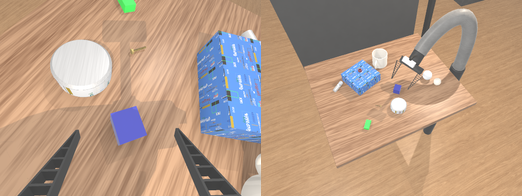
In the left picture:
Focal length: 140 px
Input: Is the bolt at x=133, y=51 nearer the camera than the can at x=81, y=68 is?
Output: No.
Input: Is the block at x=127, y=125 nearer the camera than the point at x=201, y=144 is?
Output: Yes.
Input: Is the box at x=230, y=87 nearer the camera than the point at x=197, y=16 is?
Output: Yes.
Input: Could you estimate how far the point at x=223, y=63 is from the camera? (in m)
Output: 0.201 meters.
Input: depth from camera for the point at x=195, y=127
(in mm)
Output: 223 millimeters.
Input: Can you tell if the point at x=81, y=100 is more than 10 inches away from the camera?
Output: No.
